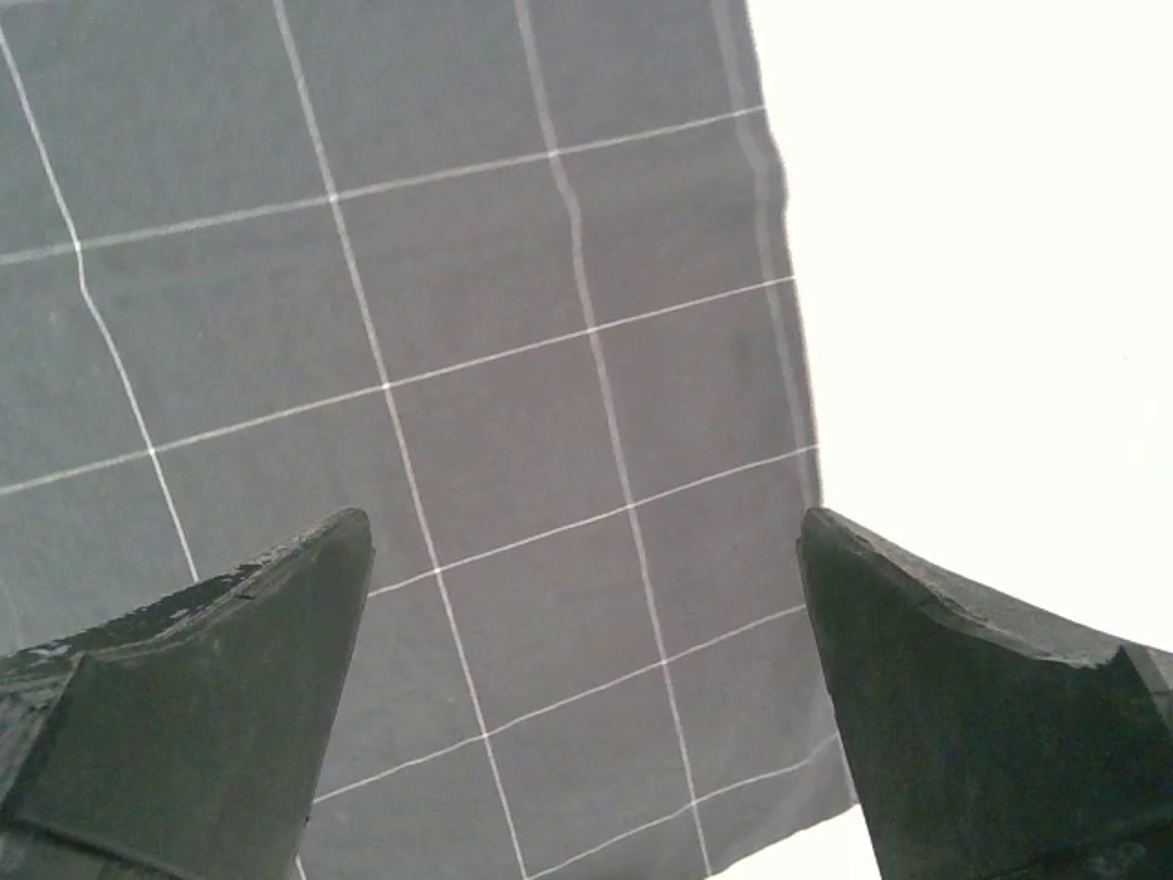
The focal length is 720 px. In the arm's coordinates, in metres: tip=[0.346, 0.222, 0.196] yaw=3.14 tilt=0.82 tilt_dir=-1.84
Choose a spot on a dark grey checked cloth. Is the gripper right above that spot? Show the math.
Dark grey checked cloth: pixel (433, 264)
Spot straight below the gripper: (472, 431)
Offset right in the image ≈ -0.016 m
Offset up in the image ≈ 0.073 m
Image right, in the arm's axes = (cos(yaw), sin(yaw)) = (cos(3.14), sin(3.14)) = (-1.000, 0.002)
Image up, in the arm's axes = (-sin(yaw), cos(yaw)) = (-0.002, -1.000)
Move = offset right × image right + offset up × image up = -0.016 × (-1.000, 0.002) + 0.073 × (-0.002, -1.000) = (0.016, -0.073) m
Target = tip + move = (0.346, 0.222) + (0.016, -0.073) = (0.362, 0.149) m
Length of the move = √(0.016² + (-0.073)²) = 0.075 m
Lined up (within 0.02 m)? 0.075 ≥ 0.02, so no
